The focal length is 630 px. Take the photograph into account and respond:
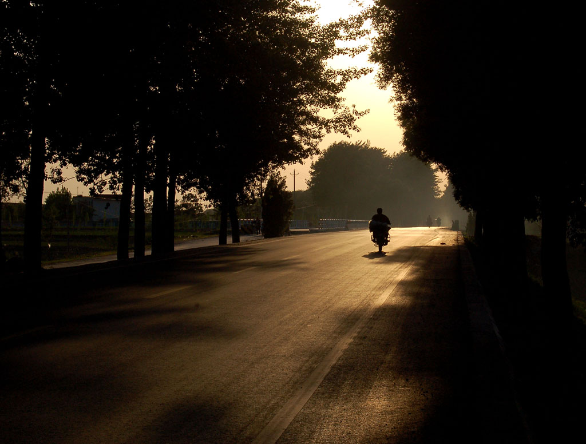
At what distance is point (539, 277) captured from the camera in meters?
28.6

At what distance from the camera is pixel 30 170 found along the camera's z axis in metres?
19.1

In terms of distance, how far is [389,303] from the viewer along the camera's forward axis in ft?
36.7

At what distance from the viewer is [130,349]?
286 inches

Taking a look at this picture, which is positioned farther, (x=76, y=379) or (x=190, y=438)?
(x=76, y=379)

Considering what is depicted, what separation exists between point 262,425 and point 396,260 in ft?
55.3

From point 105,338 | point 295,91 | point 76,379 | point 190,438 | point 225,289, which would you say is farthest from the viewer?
point 295,91

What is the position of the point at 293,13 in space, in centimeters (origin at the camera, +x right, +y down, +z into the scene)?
(1, -952, 2867)

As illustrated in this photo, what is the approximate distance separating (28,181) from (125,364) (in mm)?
14445

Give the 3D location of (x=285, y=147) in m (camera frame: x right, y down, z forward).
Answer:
(-0.41, -3.97, 33.66)

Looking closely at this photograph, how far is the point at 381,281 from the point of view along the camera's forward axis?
1466 centimetres

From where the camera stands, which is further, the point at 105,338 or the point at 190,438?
the point at 105,338

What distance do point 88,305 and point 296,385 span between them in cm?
578

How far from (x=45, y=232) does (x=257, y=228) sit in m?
21.7

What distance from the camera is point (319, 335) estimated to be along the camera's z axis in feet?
27.1

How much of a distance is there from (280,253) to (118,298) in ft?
43.9

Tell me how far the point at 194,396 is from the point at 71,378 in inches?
53.0

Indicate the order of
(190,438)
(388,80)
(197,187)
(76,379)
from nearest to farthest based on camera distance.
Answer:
(190,438), (76,379), (388,80), (197,187)

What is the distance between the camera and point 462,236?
47188 millimetres

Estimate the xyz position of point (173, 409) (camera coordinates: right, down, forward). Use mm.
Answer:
(-980, 1532, 5137)

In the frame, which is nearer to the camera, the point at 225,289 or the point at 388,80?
the point at 225,289

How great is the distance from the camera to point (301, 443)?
4.45 m

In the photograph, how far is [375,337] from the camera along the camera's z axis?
8.23 m
